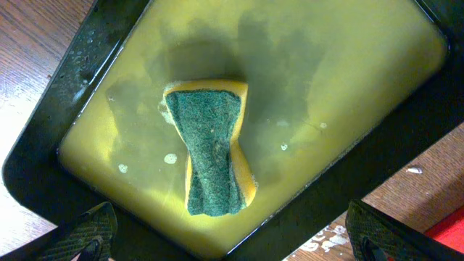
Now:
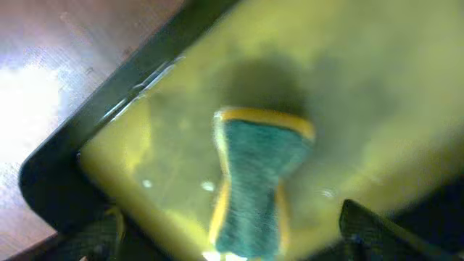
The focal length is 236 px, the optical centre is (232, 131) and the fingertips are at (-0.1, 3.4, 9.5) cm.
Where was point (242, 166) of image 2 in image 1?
[192, 132]
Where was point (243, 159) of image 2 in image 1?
[190, 125]
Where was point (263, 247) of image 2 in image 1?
[229, 202]
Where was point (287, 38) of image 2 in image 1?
[211, 12]
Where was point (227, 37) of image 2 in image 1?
[158, 23]
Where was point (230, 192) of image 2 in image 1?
[190, 159]
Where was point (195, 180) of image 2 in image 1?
[163, 155]
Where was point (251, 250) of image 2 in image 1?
[218, 207]
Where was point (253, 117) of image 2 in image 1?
[189, 86]
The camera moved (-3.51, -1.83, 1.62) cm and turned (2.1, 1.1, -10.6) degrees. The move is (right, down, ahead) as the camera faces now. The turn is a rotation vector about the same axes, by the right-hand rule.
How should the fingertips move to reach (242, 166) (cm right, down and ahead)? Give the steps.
Same point in image 1: (192, 132)
Lens distortion: small
With the camera's turn undone = (192, 132) rotated by (-2.1, -1.1, 10.6) degrees = (187, 133)
Shift in x = 187 - 242 = -55 px
Pixels from centre = 187 - 232 = -45 px
Depth = (focal length * move right - pixels from centre * move ahead) / shift = (236 * (-3.51) - (-45) * 1.62) / (-55) = (-828.36 - (-72.9)) / (-55) = -755.46 / (-55) = 13.7 cm
Right of the camera = (x - centre x) * depth / focal length = (242 - 232) * 13.7 / 236 = 0.6 cm
Down from the camera = (y - centre y) * depth / focal length = (166 - 131) * 13.7 / 236 = 2.0 cm
From the fingertips = (right, down, depth) - fingertips = (0.6, 2.0, 13.7) - (-0.1, 3.4, 9.5) = (0.7, -1.4, 4.2) cm
Between the fingers? no
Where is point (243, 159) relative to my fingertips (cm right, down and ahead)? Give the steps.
Same point in image 1: (190, 125)
Lens distortion: small
With the camera's turn undone = (190, 125) rotated by (-2.1, -1.1, 10.6) degrees = (186, 126)
Shift in x = 186 - 243 = -57 px
Pixels from centre = 186 - 232 = -46 px
Depth = (focal length * move right - pixels from centre * move ahead) / shift = (236 * (-3.51) - (-46) * 1.62) / (-57) = (-828.36 - (-74.52)) / (-57) = -753.84 / (-57) = 13.2 cm
Right of the camera = (x - centre x) * depth / focal length = (243 - 232) * 13.2 / 236 = 0.6 cm
Down from the camera = (y - centre y) * depth / focal length = (159 - 131) * 13.2 / 236 = 1.6 cm
From the fingertips = (right, down, depth) - fingertips = (0.6, 1.6, 13.2) - (-0.1, 3.4, 9.5) = (0.7, -1.8, 3.7) cm
Between the fingers? no
